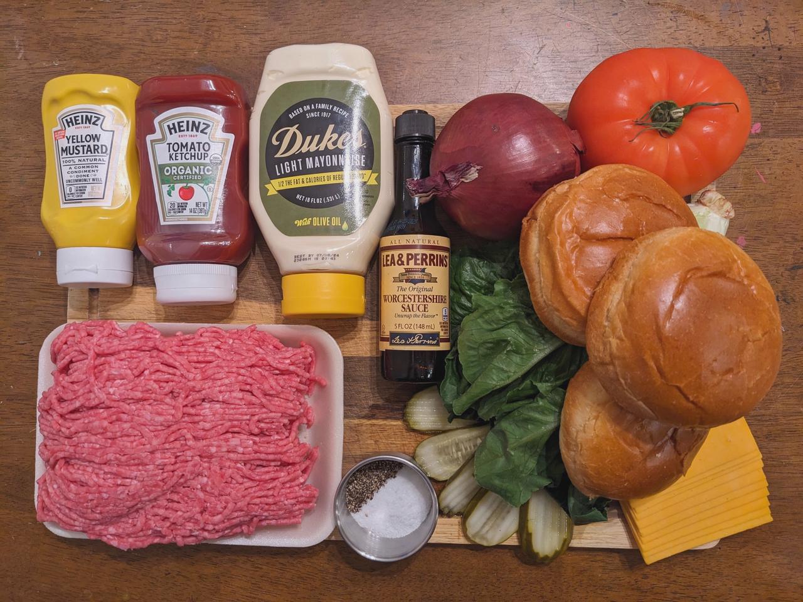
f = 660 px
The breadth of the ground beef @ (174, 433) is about 0.173m.
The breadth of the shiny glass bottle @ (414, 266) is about 0.044m.
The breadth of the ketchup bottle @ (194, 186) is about 0.070m.
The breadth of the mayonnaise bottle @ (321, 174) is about 0.092m.
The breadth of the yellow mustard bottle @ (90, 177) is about 0.062m.
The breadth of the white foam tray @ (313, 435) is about 0.212m.
